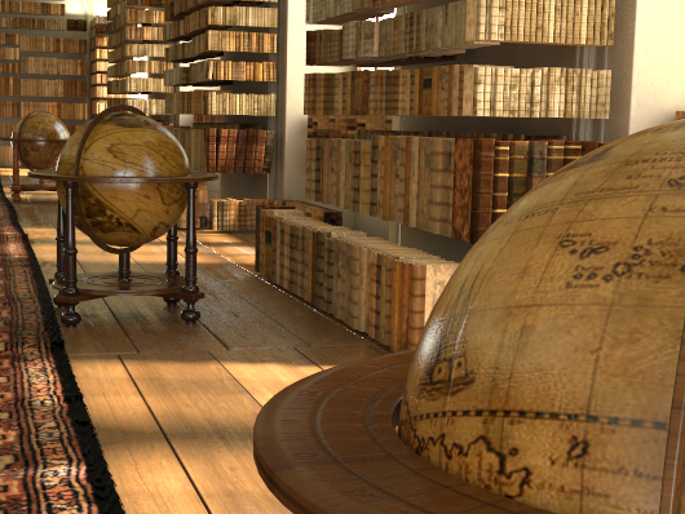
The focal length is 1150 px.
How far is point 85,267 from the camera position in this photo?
1032 centimetres

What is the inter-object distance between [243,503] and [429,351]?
2842mm

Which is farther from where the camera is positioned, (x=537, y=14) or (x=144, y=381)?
(x=537, y=14)

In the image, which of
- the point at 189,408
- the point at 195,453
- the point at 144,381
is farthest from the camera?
the point at 144,381

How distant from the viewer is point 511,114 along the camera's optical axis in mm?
6448

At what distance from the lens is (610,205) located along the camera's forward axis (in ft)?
4.12

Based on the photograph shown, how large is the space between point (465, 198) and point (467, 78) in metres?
0.68

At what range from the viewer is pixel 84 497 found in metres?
4.02

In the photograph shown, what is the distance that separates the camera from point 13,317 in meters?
7.58

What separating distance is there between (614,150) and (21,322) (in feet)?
21.4

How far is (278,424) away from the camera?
1.43 metres

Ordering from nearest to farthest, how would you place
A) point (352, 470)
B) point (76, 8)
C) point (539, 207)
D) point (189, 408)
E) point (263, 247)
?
point (352, 470)
point (539, 207)
point (189, 408)
point (263, 247)
point (76, 8)

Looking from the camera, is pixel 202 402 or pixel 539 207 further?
pixel 202 402

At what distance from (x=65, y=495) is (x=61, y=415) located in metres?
1.13

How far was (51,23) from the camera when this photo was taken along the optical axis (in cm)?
2941

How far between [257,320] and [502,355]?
21.7 ft

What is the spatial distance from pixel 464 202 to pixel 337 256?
1.46m

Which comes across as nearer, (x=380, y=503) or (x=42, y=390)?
(x=380, y=503)

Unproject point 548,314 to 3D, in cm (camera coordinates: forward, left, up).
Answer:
(121, -22, -6)

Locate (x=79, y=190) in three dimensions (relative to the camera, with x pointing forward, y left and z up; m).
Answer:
(7.43, 1.70, 0.43)

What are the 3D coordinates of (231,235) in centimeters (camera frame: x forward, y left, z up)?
(1350, 130, 25)

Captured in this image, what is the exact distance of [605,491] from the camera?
1.11 m

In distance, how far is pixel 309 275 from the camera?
27.7ft
